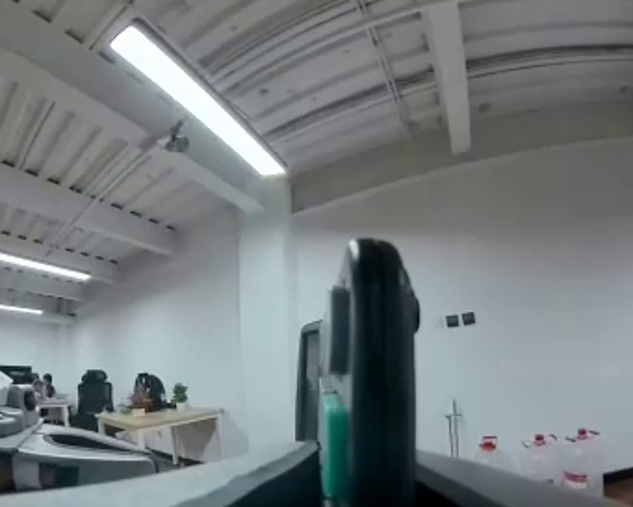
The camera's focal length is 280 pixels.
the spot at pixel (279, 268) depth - 7.9 feet
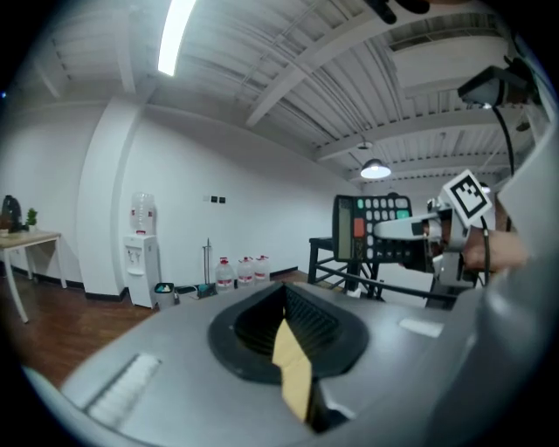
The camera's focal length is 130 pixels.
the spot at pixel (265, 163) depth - 7.3 feet
